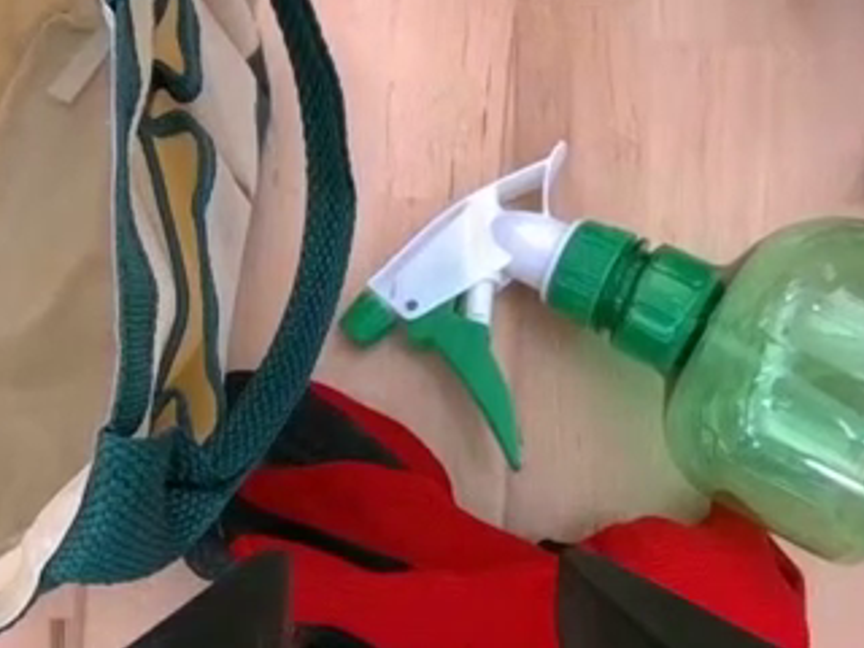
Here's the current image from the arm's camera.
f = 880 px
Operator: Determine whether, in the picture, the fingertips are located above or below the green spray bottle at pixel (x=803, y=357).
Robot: Below.
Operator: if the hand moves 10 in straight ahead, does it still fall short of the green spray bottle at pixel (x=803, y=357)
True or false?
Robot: False.
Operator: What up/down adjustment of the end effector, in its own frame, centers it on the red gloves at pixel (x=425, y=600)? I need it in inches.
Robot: 2.4 in down.
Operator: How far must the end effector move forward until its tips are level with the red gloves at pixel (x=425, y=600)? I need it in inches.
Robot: Approx. 4.2 in.
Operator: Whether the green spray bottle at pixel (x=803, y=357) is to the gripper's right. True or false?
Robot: True.
